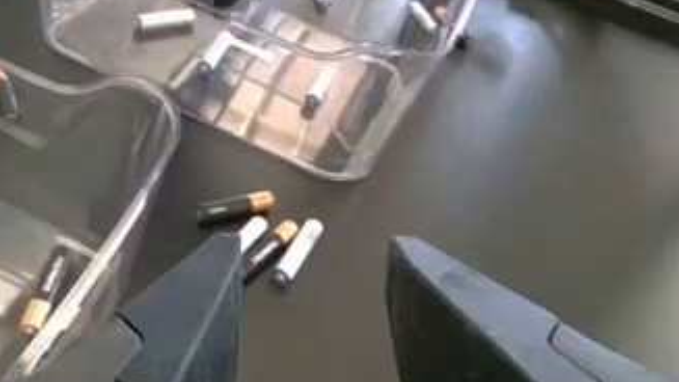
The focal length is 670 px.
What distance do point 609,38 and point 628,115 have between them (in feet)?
0.403

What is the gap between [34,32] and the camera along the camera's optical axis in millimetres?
419

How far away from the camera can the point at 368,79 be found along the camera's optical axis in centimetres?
36.0

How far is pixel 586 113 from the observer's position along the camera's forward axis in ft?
1.826

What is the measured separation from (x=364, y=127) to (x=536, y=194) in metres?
0.144

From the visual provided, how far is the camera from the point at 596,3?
697 millimetres

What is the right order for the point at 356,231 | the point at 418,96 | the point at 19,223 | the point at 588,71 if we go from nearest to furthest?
the point at 19,223
the point at 356,231
the point at 418,96
the point at 588,71

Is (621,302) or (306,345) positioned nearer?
(306,345)

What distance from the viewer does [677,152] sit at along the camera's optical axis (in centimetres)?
55.8

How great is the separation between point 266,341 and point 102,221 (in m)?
0.104

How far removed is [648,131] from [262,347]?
392 mm

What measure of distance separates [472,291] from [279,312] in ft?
0.848

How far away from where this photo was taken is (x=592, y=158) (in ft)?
1.690

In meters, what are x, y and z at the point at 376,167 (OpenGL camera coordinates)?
(0.022, 0.016, -0.434)

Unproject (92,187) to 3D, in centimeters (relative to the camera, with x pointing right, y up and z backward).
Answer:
(-13.3, 0.2, -34.7)

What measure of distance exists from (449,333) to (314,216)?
0.306 m

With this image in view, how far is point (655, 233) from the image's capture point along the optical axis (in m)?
0.477

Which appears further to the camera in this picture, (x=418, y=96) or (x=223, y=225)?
(x=418, y=96)

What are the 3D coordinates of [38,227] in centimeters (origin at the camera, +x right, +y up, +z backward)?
(-15.0, -1.8, -32.0)

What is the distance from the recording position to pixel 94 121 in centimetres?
38.1

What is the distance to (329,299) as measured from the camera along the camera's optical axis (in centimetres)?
35.1

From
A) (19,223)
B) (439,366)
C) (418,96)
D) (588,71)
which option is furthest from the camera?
(588,71)

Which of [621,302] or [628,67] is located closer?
[621,302]
